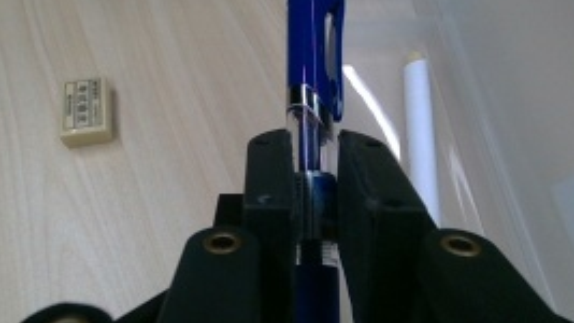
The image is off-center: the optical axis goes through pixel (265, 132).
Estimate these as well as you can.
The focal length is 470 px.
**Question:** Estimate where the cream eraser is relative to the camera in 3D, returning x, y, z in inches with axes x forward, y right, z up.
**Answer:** (9.0, -3.4, 0.7)

